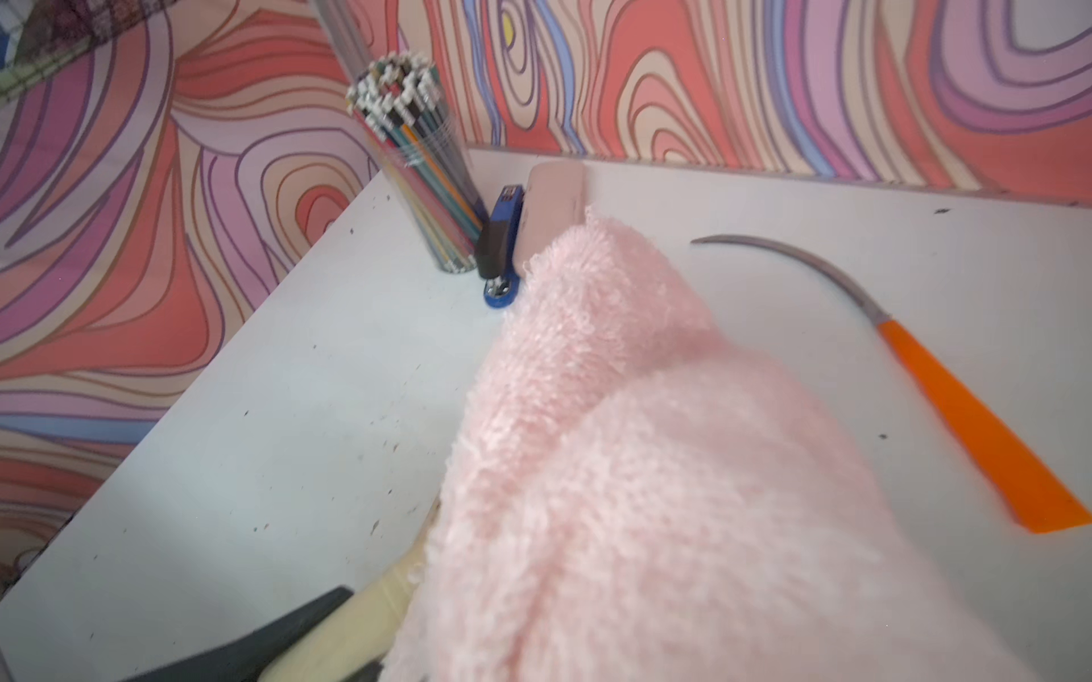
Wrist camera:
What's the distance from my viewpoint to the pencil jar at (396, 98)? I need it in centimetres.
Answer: Roughly 30.6 cm.
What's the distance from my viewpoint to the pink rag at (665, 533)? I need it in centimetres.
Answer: Roughly 4.9 cm.
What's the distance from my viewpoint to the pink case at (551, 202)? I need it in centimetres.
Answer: Roughly 43.0 cm.
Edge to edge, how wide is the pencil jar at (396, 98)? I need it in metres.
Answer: Something like 0.077 m.
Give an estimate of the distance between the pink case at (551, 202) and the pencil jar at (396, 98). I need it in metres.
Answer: Looks like 0.185 m.
